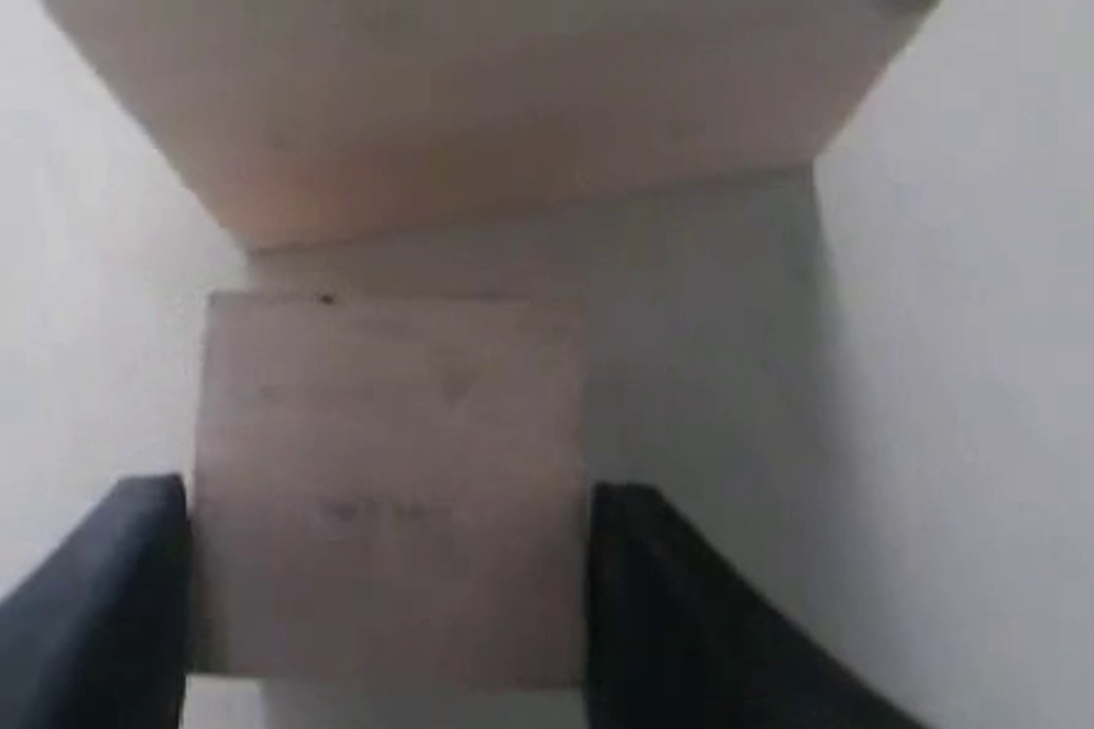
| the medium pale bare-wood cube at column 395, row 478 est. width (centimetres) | 3.8 |
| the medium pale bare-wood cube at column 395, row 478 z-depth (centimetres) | 11.6 |
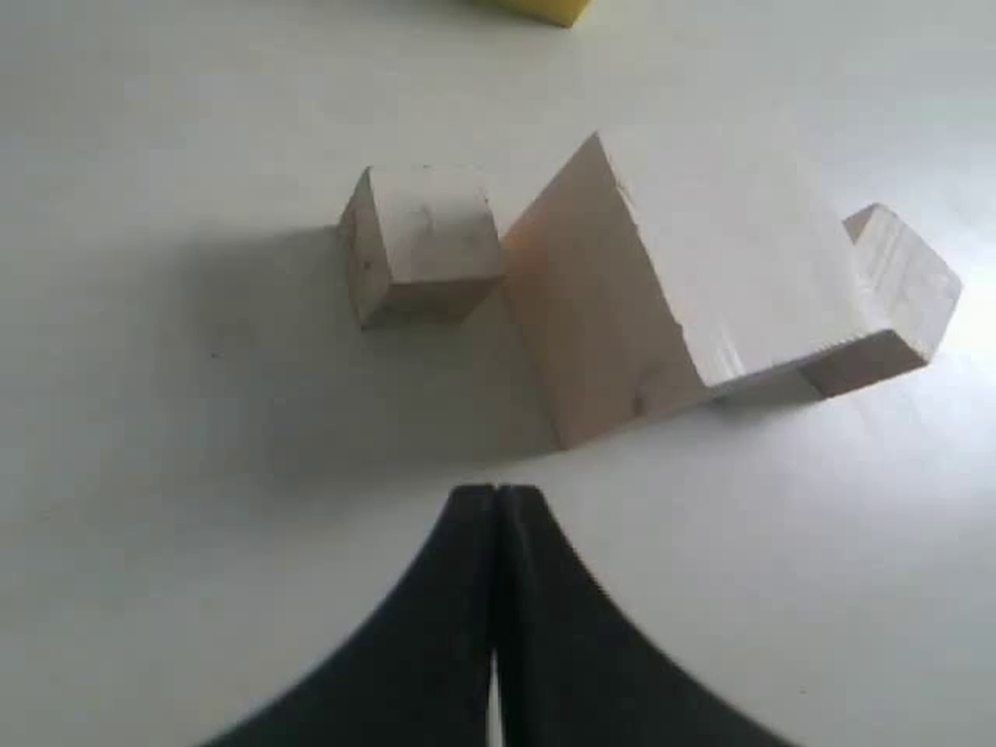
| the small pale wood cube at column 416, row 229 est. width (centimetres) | 5.1 |
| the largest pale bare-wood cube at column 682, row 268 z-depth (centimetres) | 21.0 |
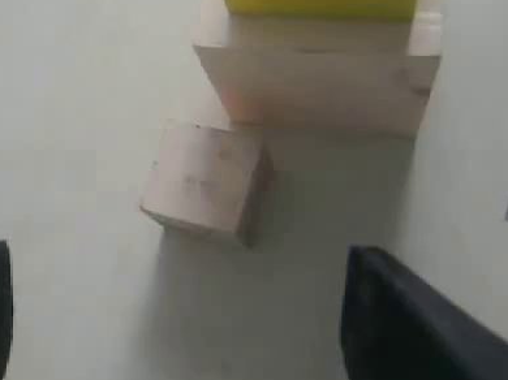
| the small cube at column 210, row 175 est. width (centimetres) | 4.3 |
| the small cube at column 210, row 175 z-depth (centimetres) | 24.2 |
